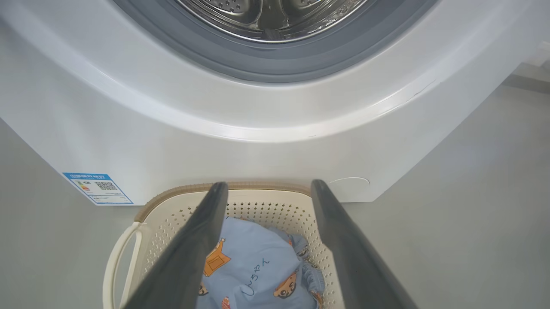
* **closest between the point at (348, 152) and the point at (505, 237):** the point at (348, 152)
* **depth to the point at (91, 126):** 238 millimeters
* **nearest to cam (the point at (398, 213)|the point at (118, 163)):** the point at (118, 163)
* **the point at (398, 213) ↔ the point at (91, 126) distance:** 600 millimeters
* **the point at (256, 50) depth:** 227 millimeters
* **the point at (46, 97) z distance from camera:** 203 millimeters
